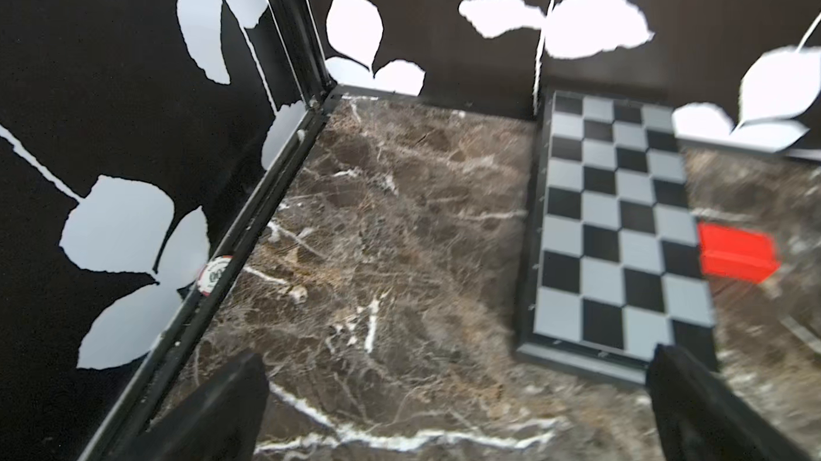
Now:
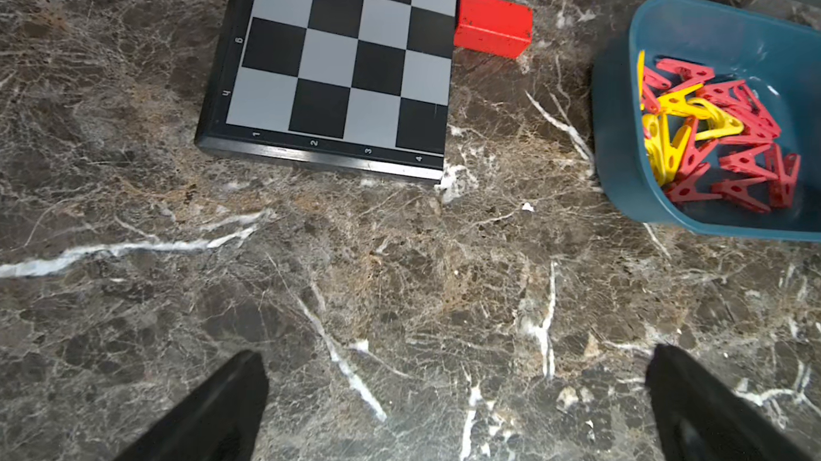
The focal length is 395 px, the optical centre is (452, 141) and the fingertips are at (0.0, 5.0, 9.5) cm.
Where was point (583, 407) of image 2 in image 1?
out of view
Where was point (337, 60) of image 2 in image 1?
[608, 283]
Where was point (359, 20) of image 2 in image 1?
[619, 250]
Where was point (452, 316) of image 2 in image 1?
out of view
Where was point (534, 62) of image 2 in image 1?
[784, 286]
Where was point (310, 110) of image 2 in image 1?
[595, 324]
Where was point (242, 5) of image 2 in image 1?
[535, 240]
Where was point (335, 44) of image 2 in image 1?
[604, 269]
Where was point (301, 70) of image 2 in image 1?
[583, 290]
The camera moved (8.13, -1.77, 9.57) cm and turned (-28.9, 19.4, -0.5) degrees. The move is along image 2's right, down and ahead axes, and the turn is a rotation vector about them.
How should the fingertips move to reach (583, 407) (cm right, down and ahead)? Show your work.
Same point in image 1: out of view, so can't triangulate
Depth by eye ≈ 26.8 cm
Right of the camera ≈ 8.9 cm
Down from the camera ≈ 16.9 cm
Offset = (right, down, depth) - fingertips = (8.9, 16.9, 26.8) - (0.0, 5.0, 9.5) = (8.9, 11.9, 17.3) cm
Between the fingers? no
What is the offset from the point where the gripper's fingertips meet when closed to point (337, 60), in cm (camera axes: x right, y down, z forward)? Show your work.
Same point in image 1: (608, 283)
Lens distortion: small
Corrected for the turn = (608, 283) rotated by (28.9, -19.4, 0.5) degrees = (461, 74)
Shift in x = 461 - 337 = 124 px
Pixels from centre = 461 - 452 = 9 px
Depth = (focal length · move right - pixels from centre · move ahead) / shift = (395 · 8.13 - 9 · 9.57) / 124 = (3211.35 - 86.13) / 124 = 3125.22 / 124 = 25.2 cm
Right of the camera ≈ -7.3 cm
Down from the camera ≈ -4.8 cm
Offset = (right, down, depth) - fingertips = (-7.3, -4.8, 25.2) - (0.0, 5.0, 9.5) = (-7.3, -9.8, 15.7) cm
Between the fingers? no
